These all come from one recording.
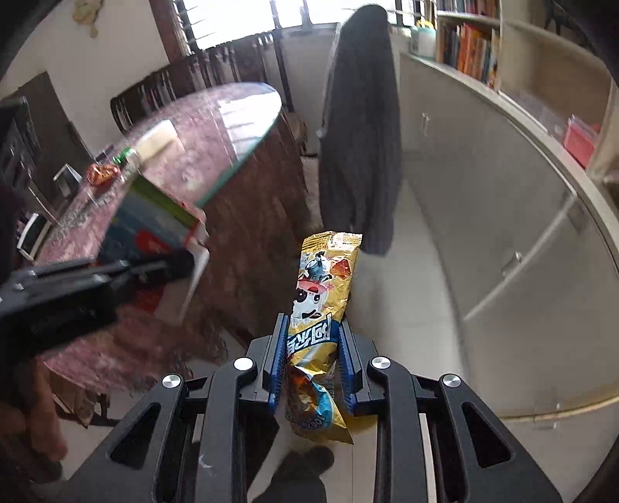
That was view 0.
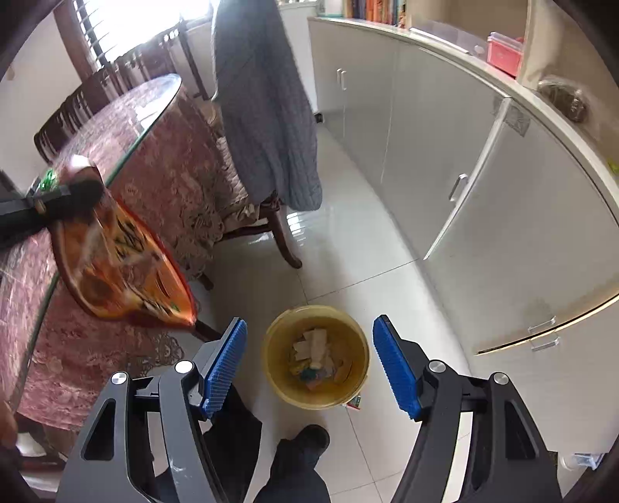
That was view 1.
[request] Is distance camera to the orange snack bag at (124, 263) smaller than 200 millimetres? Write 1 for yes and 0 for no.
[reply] 1
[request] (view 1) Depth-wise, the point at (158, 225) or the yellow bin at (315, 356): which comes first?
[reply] The point at (158, 225).
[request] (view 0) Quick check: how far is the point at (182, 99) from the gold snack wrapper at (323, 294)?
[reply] Roughly 1170 millimetres.
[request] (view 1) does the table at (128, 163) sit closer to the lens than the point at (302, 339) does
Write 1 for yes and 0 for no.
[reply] 1
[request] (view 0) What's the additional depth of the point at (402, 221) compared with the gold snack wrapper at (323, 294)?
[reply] Roughly 1097 millimetres.
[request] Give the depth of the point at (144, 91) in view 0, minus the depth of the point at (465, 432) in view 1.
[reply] 353 millimetres.
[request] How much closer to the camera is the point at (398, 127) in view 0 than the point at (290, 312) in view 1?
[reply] 278 millimetres.
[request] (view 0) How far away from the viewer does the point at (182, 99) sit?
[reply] Roughly 794 millimetres.
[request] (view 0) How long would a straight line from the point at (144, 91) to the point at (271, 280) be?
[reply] Roughly 1506 millimetres.
